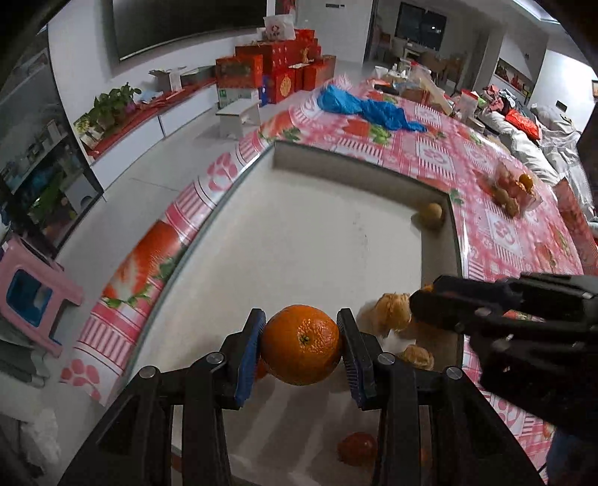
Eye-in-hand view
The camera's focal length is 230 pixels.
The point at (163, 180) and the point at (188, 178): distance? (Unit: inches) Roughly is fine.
I'd say 6 inches.

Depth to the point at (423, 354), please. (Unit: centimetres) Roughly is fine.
13 centimetres or so.

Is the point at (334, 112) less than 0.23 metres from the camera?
Nope.

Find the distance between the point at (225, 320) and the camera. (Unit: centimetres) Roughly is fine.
About 16 centimetres from the camera.

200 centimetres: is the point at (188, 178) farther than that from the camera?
Nope.

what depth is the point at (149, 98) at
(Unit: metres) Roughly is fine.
The point at (149, 98) sits about 1.09 metres away.

